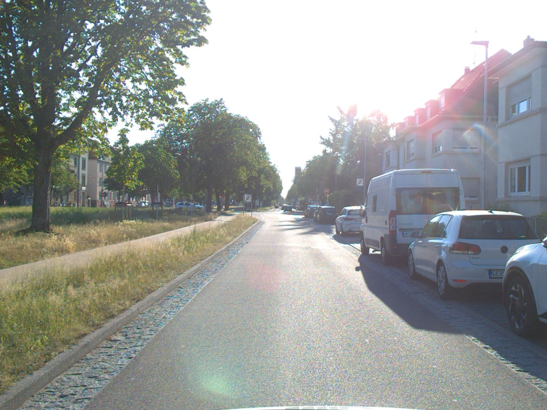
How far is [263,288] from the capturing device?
982 cm

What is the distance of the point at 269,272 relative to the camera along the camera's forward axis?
12087 mm

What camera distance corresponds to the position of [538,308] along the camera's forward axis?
631 centimetres

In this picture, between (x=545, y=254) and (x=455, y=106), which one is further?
(x=455, y=106)

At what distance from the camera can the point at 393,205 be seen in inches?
553

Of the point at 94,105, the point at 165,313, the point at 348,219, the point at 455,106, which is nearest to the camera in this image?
the point at 165,313

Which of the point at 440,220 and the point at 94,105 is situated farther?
the point at 94,105

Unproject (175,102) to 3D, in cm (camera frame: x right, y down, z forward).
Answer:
(-320, -319, 1819)

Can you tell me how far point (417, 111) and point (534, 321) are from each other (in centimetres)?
4151

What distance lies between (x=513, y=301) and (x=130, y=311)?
499cm

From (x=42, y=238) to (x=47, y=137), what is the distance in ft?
11.7

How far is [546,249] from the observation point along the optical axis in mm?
6157

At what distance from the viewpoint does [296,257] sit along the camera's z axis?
1590cm

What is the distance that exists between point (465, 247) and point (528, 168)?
557 inches

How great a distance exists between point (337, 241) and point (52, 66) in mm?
13412

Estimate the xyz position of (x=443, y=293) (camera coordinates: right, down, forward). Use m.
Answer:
(2.94, 1.46, 9.45)

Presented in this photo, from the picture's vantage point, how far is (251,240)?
80.1 feet

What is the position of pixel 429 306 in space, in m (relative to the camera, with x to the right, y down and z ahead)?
(2.33, 1.46, 8.16)

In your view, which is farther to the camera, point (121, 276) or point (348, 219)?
point (348, 219)

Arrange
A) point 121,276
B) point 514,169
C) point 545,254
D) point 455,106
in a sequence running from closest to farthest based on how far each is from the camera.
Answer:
point 545,254
point 121,276
point 514,169
point 455,106

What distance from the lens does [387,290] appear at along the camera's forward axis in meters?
9.81

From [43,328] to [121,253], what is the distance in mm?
6412

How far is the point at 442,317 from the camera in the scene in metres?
7.40
